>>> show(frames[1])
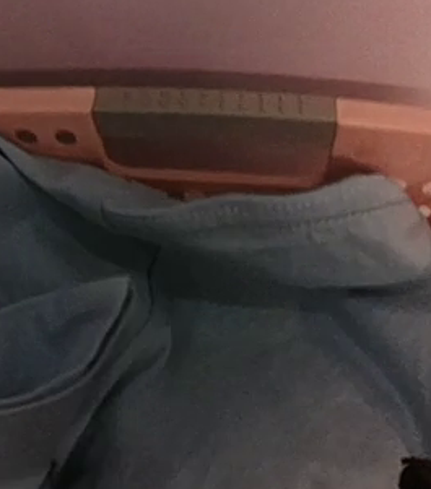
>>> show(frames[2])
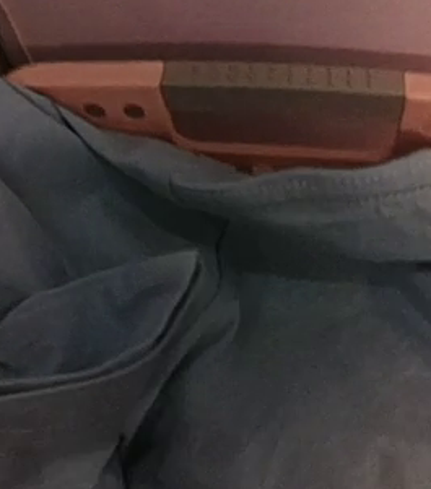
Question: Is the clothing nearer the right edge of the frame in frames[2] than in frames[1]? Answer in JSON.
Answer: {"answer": "yes"}

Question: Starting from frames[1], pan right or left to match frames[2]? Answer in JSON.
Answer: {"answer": "left"}

